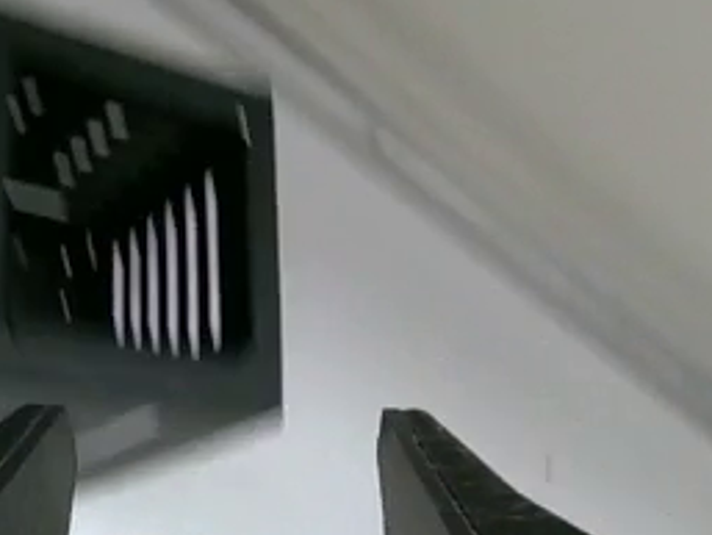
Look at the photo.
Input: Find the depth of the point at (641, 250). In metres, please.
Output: About 0.614 metres from the camera.
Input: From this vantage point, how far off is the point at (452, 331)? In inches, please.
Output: Around 21.6 inches.
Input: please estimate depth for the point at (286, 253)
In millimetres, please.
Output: It's roughly 496 millimetres from the lens.
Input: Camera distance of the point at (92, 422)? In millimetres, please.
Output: Close to 308 millimetres.
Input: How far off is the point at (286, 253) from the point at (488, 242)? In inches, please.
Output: approx 5.5 inches
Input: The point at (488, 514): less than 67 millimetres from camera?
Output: No
